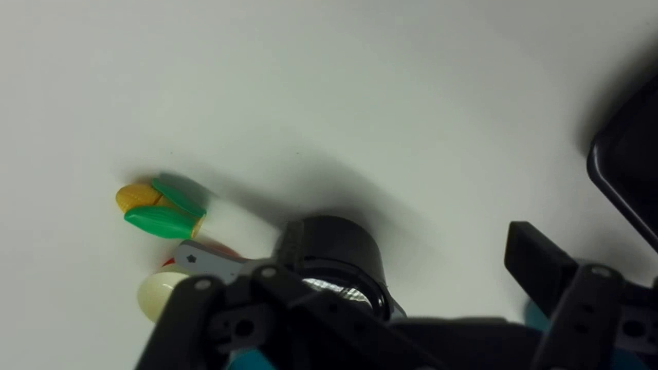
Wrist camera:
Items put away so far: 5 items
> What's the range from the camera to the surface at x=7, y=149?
Relative to the camera, the surface at x=7, y=149 sits at a depth of 34.2 centimetres.
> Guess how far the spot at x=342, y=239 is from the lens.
The distance between the lens and the spot at x=342, y=239 is 31.7 centimetres.
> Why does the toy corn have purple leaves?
The toy corn's leaves are actually green, not purple.
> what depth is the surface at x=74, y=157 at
The surface at x=74, y=157 has a depth from the camera of 34.5 centimetres.
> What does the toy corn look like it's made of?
Probably plastic
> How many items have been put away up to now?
So far, 5 items have been put away.
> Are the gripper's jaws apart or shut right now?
Open
